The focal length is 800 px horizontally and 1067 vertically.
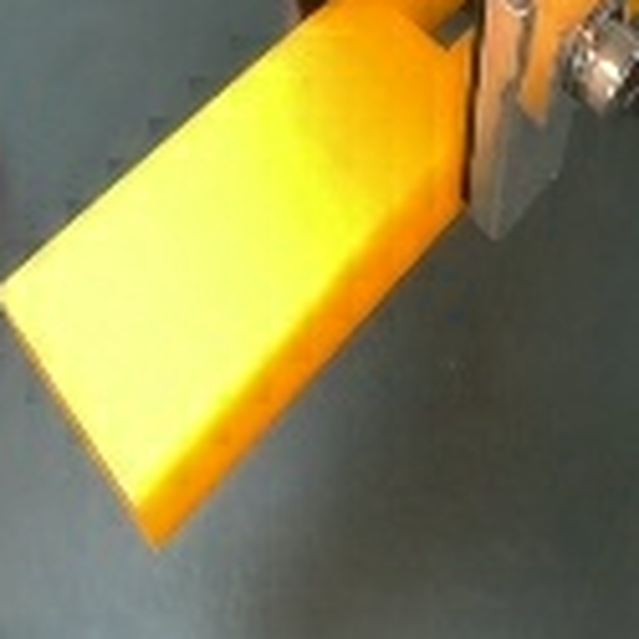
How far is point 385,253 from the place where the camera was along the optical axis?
0.409 feet

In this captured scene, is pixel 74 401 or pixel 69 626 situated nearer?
pixel 74 401

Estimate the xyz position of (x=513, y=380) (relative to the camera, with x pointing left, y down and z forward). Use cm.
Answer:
(-5.7, 1.3, 23.1)

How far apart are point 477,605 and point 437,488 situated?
26 millimetres

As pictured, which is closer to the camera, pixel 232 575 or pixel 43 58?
pixel 232 575

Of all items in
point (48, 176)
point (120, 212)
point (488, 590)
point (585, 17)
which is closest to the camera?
point (585, 17)

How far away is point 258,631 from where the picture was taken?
21.0 cm

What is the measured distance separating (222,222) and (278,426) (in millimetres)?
112

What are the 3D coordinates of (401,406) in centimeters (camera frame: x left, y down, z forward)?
(-2.4, 1.8, 23.0)

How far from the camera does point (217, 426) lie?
111 millimetres

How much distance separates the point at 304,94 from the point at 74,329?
4.6cm

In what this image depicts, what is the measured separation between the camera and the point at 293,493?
0.22 meters

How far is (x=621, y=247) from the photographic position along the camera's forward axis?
0.24m

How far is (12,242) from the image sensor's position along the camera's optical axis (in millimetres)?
256

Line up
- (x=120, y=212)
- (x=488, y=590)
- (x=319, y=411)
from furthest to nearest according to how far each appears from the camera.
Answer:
(x=319, y=411)
(x=488, y=590)
(x=120, y=212)

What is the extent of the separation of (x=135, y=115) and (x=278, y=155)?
16.0 cm

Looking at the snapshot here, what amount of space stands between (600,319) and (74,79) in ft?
0.61

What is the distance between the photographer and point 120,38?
0.29 meters

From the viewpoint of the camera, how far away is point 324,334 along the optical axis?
0.398 ft

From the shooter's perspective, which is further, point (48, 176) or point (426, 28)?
point (48, 176)

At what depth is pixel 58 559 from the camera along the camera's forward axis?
0.720ft

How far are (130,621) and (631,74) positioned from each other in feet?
0.54

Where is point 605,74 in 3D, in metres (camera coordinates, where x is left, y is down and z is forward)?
(-0.038, -0.024, 0.102)
